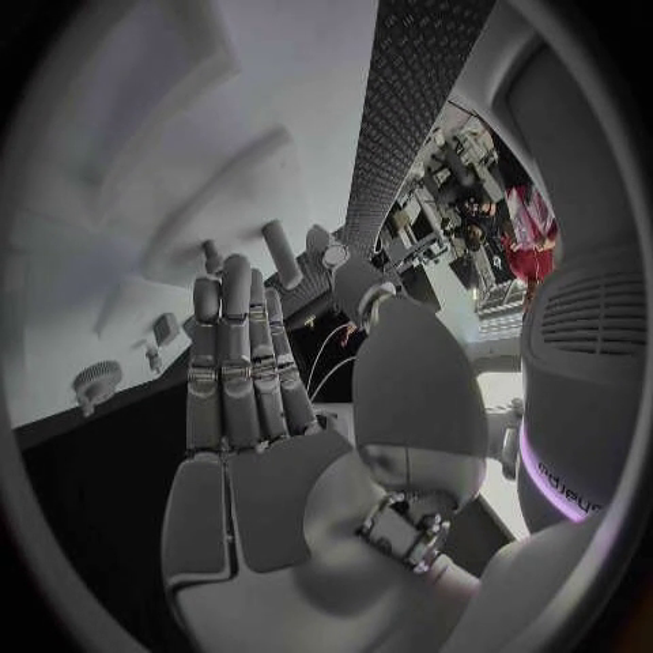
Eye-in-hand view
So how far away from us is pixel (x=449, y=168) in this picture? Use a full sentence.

Pixel (x=449, y=168) lies at roughly 157.0 cm from the camera.

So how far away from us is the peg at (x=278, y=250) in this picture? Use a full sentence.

The peg at (x=278, y=250) lies at roughly 12.9 cm from the camera.

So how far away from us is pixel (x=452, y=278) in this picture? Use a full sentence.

Pixel (x=452, y=278) lies at roughly 282.8 cm from the camera.

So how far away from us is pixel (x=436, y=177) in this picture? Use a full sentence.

Pixel (x=436, y=177) lies at roughly 181.4 cm from the camera.

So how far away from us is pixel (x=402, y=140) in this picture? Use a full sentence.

Pixel (x=402, y=140) lies at roughly 13.6 cm from the camera.

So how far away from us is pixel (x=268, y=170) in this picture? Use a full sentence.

Pixel (x=268, y=170) lies at roughly 9.0 cm from the camera.

